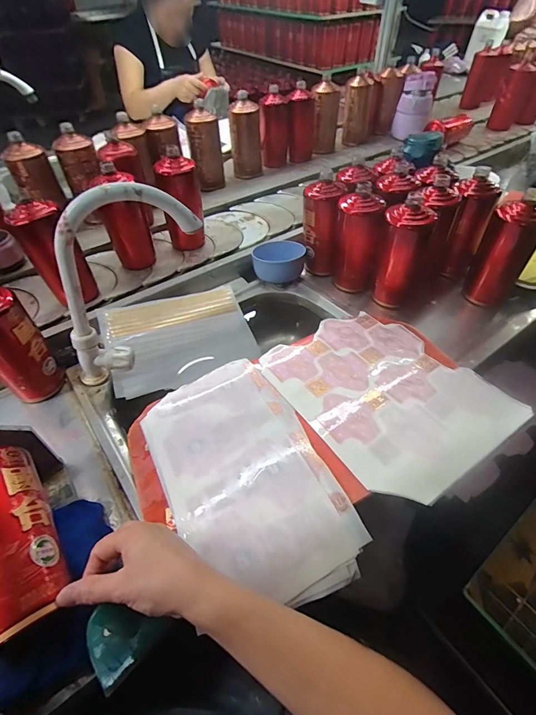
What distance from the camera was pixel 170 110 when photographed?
1166mm

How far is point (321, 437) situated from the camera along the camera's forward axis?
0.489 metres

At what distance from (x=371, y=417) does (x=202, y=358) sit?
1.066 ft

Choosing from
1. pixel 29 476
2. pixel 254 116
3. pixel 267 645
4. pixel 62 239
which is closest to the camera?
pixel 267 645

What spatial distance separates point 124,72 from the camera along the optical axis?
112.7 centimetres

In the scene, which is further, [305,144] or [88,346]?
[305,144]

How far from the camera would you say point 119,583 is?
0.980ft

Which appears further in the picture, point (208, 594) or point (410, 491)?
point (410, 491)

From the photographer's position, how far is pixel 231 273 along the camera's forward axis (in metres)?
0.748

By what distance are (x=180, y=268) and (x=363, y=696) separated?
0.696m

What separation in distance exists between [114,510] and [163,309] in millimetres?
371

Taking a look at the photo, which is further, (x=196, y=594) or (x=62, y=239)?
(x=62, y=239)

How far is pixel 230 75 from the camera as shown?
1.896 meters

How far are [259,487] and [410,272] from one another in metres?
0.453

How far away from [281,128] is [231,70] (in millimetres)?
1279

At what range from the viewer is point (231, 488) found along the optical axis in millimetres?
435

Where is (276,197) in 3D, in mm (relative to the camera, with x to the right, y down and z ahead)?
(23, -428, 951)

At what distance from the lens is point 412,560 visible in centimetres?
74.3

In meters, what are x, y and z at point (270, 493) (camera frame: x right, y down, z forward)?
(0.003, 0.165, 0.430)

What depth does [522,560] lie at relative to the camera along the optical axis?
20.86 inches

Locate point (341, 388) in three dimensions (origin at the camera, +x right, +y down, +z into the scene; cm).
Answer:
(11.3, 4.8, 54.5)

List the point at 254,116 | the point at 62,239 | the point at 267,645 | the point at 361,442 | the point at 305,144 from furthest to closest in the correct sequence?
the point at 305,144 → the point at 254,116 → the point at 361,442 → the point at 62,239 → the point at 267,645

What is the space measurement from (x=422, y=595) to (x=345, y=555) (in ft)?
1.533
